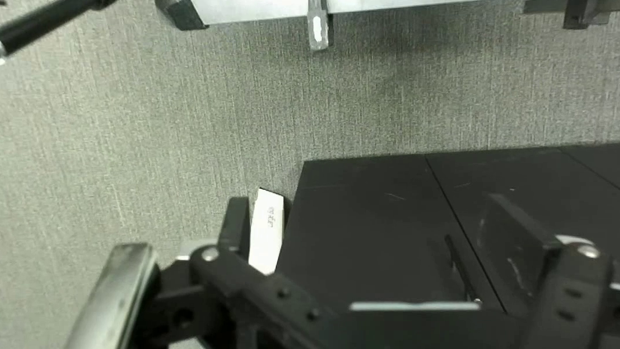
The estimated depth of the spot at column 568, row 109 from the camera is 112.2 cm.
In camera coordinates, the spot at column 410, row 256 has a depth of 69.8 cm.
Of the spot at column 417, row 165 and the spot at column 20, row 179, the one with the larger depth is the spot at column 20, row 179.
